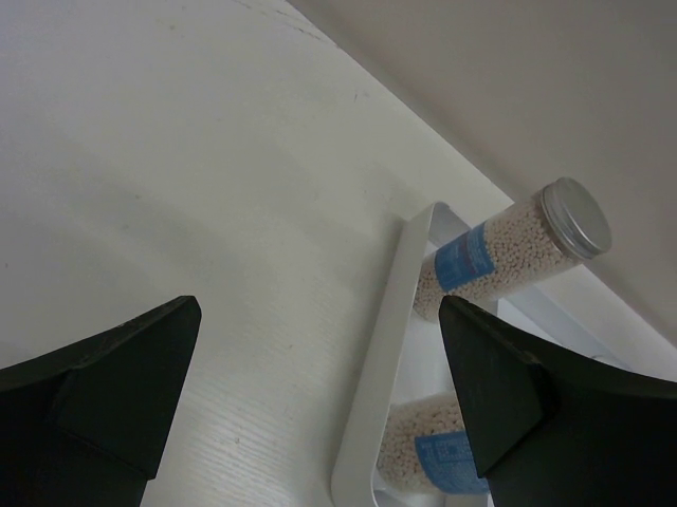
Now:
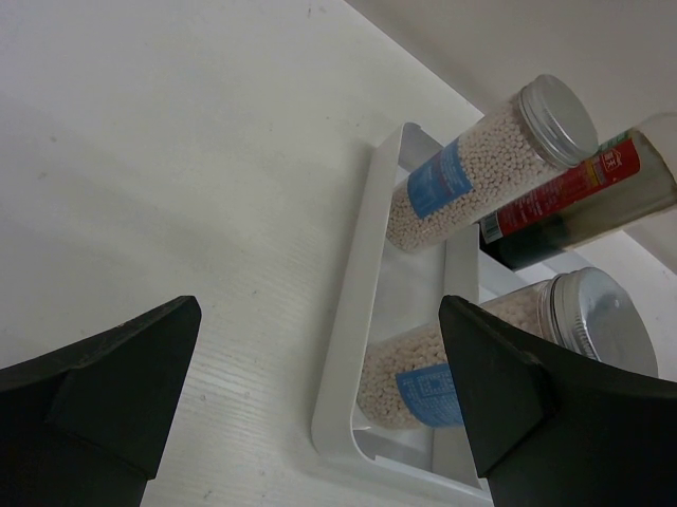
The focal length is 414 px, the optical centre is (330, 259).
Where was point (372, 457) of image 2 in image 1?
out of view
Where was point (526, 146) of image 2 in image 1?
[546, 238]
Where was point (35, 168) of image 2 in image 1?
[119, 220]
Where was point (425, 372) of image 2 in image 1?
[444, 438]
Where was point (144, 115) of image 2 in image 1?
[210, 180]
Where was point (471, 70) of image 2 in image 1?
[497, 155]
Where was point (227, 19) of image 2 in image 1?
[286, 101]
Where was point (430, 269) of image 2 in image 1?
hidden
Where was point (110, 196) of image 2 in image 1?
[176, 249]
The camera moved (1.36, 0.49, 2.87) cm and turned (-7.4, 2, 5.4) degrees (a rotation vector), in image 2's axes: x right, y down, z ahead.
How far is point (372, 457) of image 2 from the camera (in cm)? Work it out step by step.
In image 1: out of view, so can't triangulate
Depth ≈ 25.5 cm
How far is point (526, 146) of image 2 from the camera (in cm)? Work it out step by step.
In image 1: (546, 238)
Lens distortion: small
Corrected for the turn = (546, 238) rotated by (7.4, -2, -5.4) degrees = (526, 165)
Shift in y = 165 - 146 = 19 px
Pixels from centre = 165 - 259 = -94 px
Depth = (focal length * move down - pixels from centre * move ahead) / shift = (414 * 0.49 - (-94) * 2.87) / 19 = (202.86 - (-269.78)) / 19 = 472.64 / 19 = 24.9 cm
